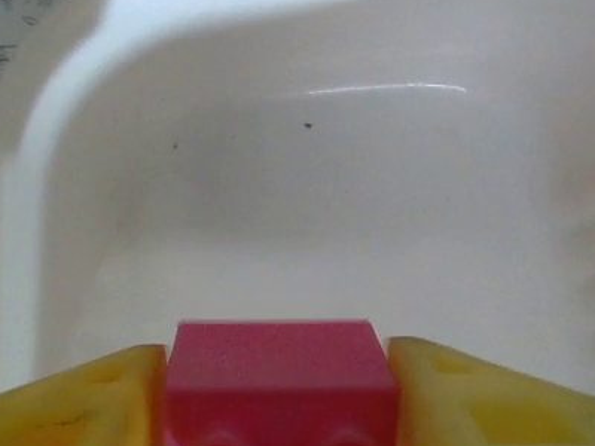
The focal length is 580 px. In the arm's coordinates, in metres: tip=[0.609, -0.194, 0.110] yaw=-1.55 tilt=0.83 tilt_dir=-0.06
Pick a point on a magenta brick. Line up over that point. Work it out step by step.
Magenta brick: at (278, 373)
Where the gripper would land: (278, 370)
Gap right in the image: about -0.001 m
Gap up in the image: about 0.000 m
Image right, in the arm's axes = (cos(yaw), sin(yaw)) = (cos(-1.55), sin(-1.55)) = (0.021, -1.000)
Image up, in the arm's axes = (-sin(yaw), cos(yaw)) = (1.000, 0.021)
Move = gap right * image right + gap up * image up = -0.001 * (0.021, -1.000) + 0.000 * (1.000, 0.021) = (0.000, 0.001) m
New position = tip + move = (0.609, -0.194) + (0.000, 0.001) = (0.609, -0.193) m
Length of the move = sqrt(0.000^2 + 0.001^2) = 0.001 m
Lined up to begin with (within 0.02 m)? 0.001 < 0.02, so yes
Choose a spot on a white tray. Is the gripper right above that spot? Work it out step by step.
White tray: at (381, 174)
Where the gripper would land: (278, 370)
Gap right in the image: about 0.039 m
Gap up in the image: about 0.060 m
Image right, in the arm's axes = (cos(yaw), sin(yaw)) = (cos(-1.55), sin(-1.55)) = (0.021, -1.000)
Image up, in the arm's axes = (-sin(yaw), cos(yaw)) = (1.000, 0.021)
Move = gap right * image right + gap up * image up = 0.039 * (0.021, -1.000) + 0.060 * (1.000, 0.021) = (0.061, -0.038) m
New position = tip + move = (0.609, -0.194) + (0.061, -0.038) = (0.670, -0.232) m
Length of the move = sqrt(0.061^2 + (-0.038)^2) = 0.072 m
Lined up (within 0.02 m)? 0.072 >= 0.02, so no
